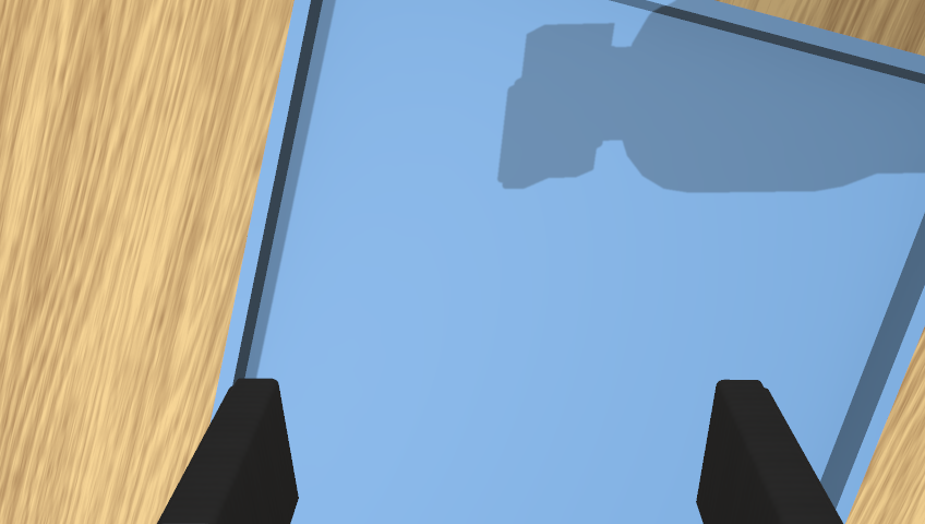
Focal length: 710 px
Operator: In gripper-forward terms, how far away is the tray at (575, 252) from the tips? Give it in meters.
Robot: about 0.091 meters
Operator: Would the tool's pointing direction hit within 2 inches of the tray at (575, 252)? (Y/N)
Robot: Y
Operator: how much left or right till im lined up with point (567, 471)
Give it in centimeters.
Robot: right by 2.3 centimeters
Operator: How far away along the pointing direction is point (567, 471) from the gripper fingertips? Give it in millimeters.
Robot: about 73 millimeters
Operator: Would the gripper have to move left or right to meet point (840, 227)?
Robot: right
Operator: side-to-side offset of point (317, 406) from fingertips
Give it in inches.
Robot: left by 2.0 inches
